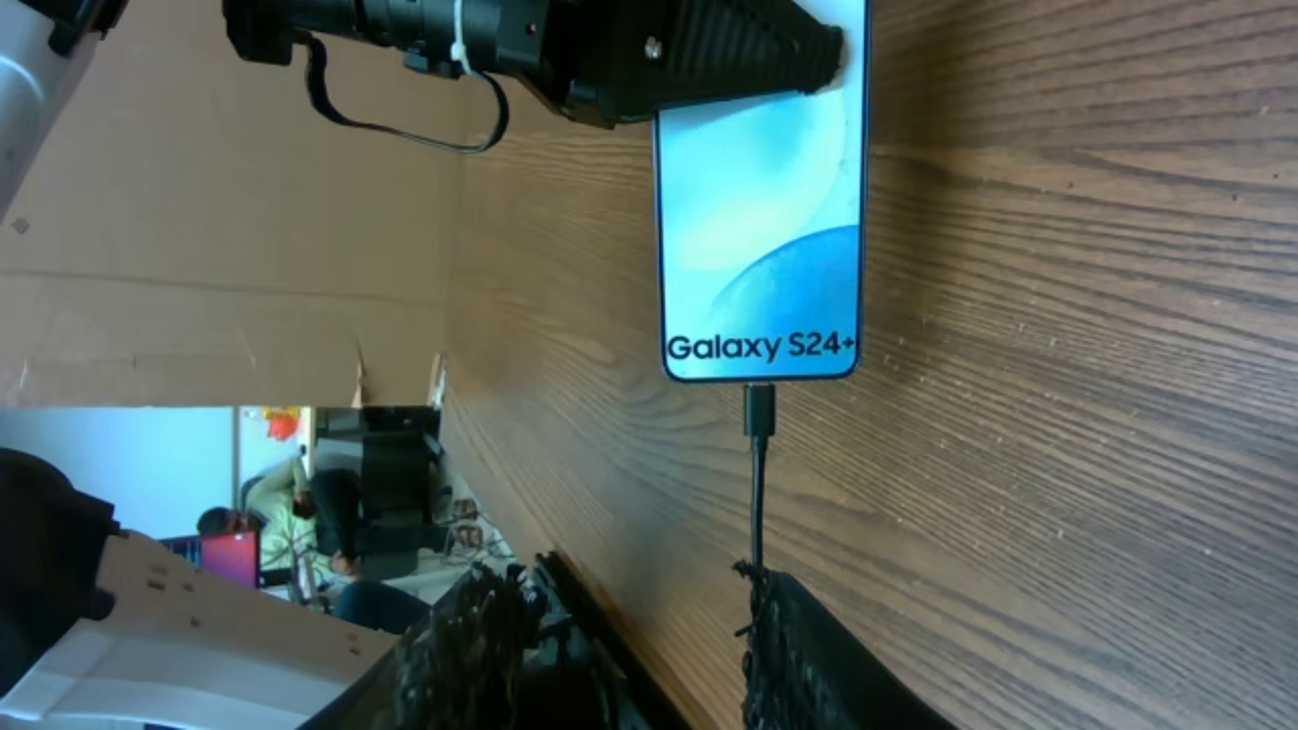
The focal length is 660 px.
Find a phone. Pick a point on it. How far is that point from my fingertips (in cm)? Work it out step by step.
Where the fingertips would meet: at (641, 603), depth ≈ 9.5 cm
Phone: at (759, 159), depth ≈ 22.9 cm
Forward = object depth - fingertip depth = 22.9 - 9.5 = 13.4 cm
Right of the fingertips ≈ 4.1 cm
Down from the fingertips ≈ -10.6 cm
Distance = √(forward² + right² + down²) = √(13.4² + 4.1² + (-10.6)²) = 17.6 cm
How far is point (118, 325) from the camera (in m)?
0.690
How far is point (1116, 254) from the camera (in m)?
0.223
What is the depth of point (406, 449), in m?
2.906
